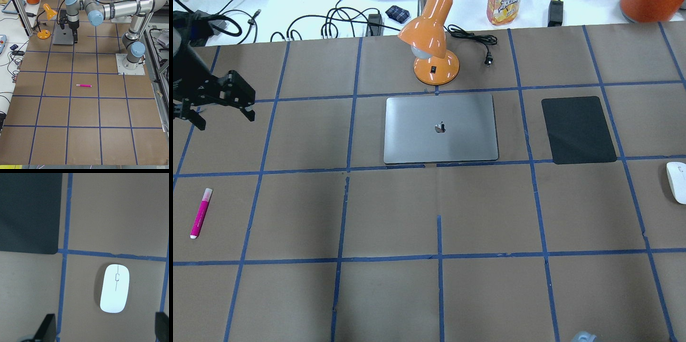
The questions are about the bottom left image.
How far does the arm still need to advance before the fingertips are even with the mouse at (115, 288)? 19.9 centimeters
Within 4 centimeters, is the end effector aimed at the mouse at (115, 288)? No
